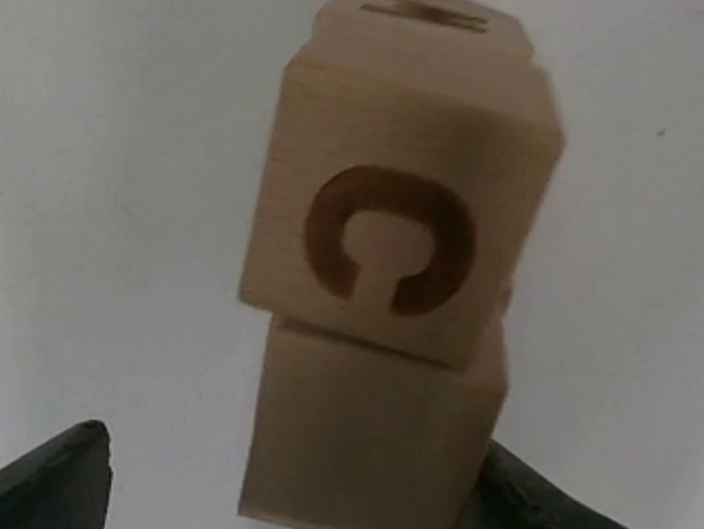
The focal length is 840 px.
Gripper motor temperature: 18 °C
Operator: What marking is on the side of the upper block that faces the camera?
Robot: It has a dark brown, rounded C-shaped marking with its gap towards the bottom of the picture.
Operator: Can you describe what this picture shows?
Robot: Light wooden blocks are stacked against a pale grey-white surface, with a dark letter-like marking on one of them and dark gripper fingers at the lower edge of the view.
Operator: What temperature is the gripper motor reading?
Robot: 18 °C
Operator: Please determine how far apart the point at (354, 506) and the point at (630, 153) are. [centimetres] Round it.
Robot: 12 cm.
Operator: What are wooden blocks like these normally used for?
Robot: They are normally toys for stacking and building, and often for learning letters.
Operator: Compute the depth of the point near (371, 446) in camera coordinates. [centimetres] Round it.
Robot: 11 cm.
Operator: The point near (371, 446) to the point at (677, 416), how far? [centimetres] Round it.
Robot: 14 cm.
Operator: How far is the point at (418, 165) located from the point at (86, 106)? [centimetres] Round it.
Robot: 13 cm.
